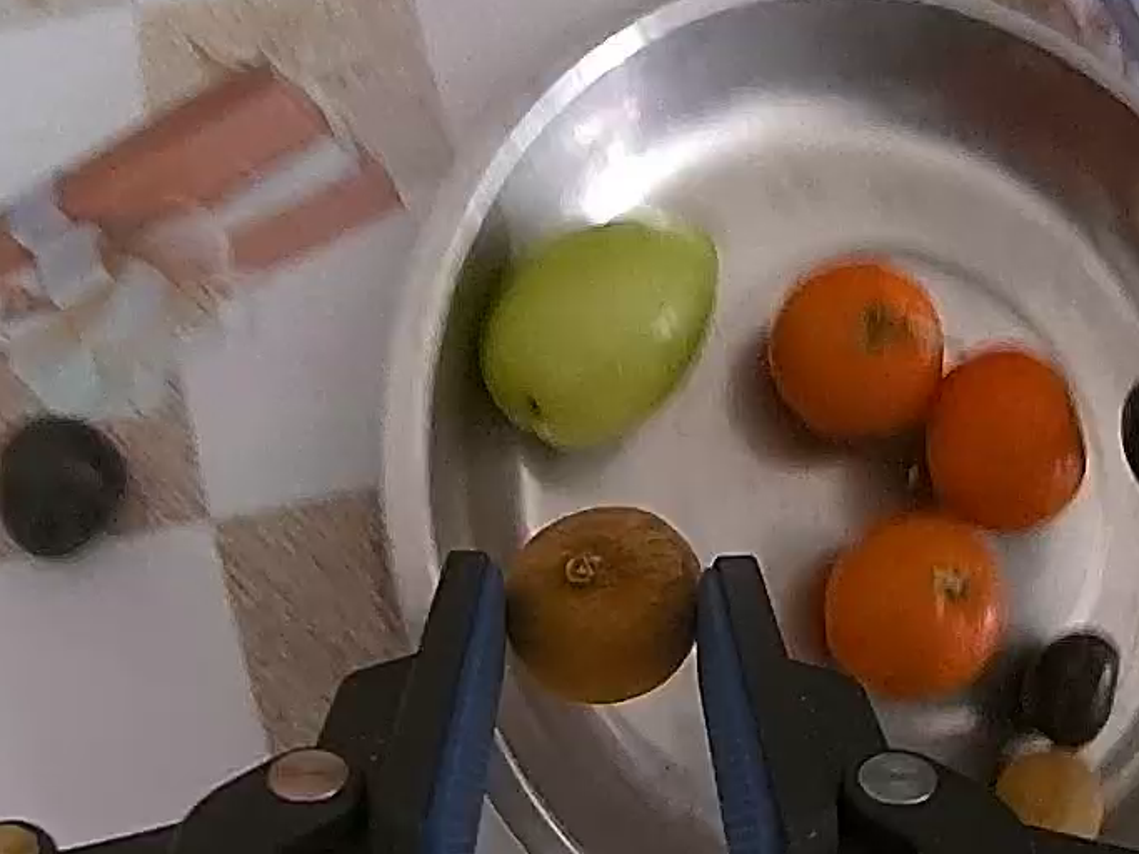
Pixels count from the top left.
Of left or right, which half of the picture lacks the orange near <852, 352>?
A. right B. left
B.
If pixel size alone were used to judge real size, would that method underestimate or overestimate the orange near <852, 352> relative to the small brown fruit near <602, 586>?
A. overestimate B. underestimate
B.
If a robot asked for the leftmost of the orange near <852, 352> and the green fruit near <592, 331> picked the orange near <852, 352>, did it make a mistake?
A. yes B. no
A.
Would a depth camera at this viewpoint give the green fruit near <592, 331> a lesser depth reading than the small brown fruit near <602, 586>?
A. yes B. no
B.
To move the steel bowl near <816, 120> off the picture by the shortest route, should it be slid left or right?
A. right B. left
A.
